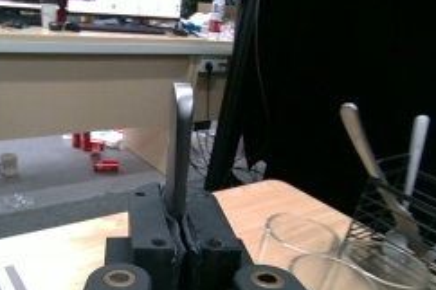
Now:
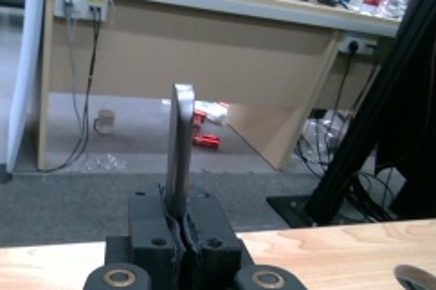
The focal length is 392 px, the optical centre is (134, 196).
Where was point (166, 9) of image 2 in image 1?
[40, 58]
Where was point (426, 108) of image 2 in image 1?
[265, 109]
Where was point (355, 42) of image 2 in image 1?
[209, 63]
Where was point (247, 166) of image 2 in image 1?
[147, 181]
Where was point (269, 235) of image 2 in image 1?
[95, 221]
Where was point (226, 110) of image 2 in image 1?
[122, 135]
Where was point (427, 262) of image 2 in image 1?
hidden
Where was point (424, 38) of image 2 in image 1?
[249, 55]
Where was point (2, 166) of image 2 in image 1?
out of view
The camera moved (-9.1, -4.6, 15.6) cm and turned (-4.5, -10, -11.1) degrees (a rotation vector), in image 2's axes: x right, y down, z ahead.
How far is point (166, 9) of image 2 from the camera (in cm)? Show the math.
In image 1: (40, 58)
Lens distortion: small
Corrected for the turn = (40, 58) rotated by (4.5, 10, 11.1) degrees = (139, 16)
Disparity in x = 139 - 166 = -27 px
Pixels from centre = 139 - 134 = 5 px
Depth = (focal length * move right - pixels from centre * move ahead) / disparity = (392 * (-9.1) - 5 * 15.6) / (-27) = (-3567.2 - 78) / (-27) = -3645.2 / (-27) = 135.0 cm
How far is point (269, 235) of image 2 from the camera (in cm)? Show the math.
In image 1: (95, 221)
Lens distortion: small
Corrected for the turn = (95, 221) rotated by (4.5, 10, 11.1) degrees = (162, 189)
Disparity in x = 162 - 269 = -107 px
Pixels from centre = 162 - 134 = 28 px
Depth = (focal length * move right - pixels from centre * move ahead) / disparity = (392 * (-9.1) - 28 * 15.6) / (-107) = (-3567.2 - 436.8) / (-107) = -4004 / (-107) = 37.4 cm
